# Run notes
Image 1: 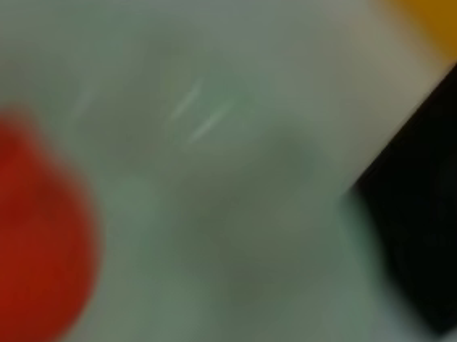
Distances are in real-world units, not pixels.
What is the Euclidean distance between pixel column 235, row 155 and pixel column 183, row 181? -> About 2.3 centimeters.
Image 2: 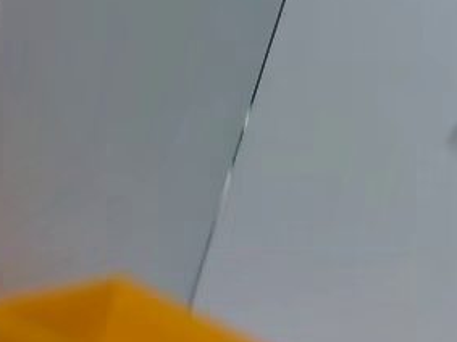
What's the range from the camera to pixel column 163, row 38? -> About 72.1 centimeters.
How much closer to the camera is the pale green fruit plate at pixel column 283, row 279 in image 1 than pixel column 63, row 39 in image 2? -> 24.8 centimeters.
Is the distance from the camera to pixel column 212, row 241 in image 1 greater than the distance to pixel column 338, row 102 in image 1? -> Nope.
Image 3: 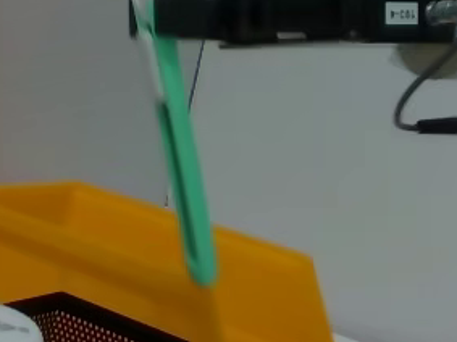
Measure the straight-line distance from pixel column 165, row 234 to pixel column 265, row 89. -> About 31.9 centimeters.
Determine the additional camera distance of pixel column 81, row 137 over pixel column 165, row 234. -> About 15.0 centimeters.
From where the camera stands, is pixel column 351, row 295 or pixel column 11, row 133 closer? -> Pixel column 11, row 133.
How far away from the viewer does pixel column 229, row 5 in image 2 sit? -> About 79.9 centimeters.
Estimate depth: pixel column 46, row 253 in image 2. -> About 68.6 centimeters.
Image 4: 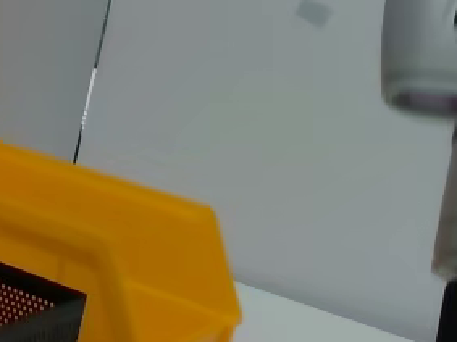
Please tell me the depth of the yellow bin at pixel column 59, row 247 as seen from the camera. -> About 49.6 centimeters.
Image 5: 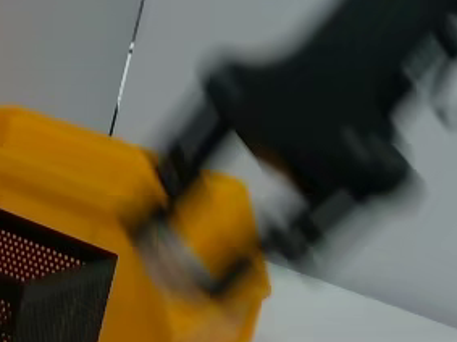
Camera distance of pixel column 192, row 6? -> About 92.7 centimeters.
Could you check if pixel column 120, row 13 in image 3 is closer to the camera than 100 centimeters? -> Yep.
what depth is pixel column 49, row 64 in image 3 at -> About 72.2 centimeters.
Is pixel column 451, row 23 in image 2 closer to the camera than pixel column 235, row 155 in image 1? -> Nope.
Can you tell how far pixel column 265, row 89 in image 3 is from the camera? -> About 92.7 centimeters.
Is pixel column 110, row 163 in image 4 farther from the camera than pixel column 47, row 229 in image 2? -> Yep.
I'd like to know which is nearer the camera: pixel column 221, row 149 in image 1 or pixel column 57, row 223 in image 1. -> Pixel column 57, row 223 in image 1.
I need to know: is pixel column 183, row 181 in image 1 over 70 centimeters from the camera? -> Nope.
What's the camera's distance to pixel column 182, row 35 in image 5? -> About 93.4 centimeters.
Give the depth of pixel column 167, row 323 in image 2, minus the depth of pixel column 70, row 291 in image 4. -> 20.2 centimeters.
